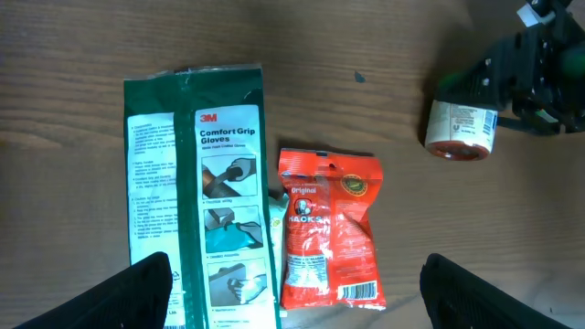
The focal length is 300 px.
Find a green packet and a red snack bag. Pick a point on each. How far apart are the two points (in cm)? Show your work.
Green packet: pixel (194, 109), depth ≈ 28.2 cm
Red snack bag: pixel (332, 181), depth ≈ 30.2 cm
Offset across the image ≈ 15.1 cm
Depth offset = 30.2 - 28.2 = 2.0 cm
Straight-line distance = √(offset across the image² + depth offset²) = √(15.1² + 2.0²) = 15.2 cm
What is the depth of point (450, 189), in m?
0.364
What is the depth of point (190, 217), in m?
0.267
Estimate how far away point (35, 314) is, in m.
0.266
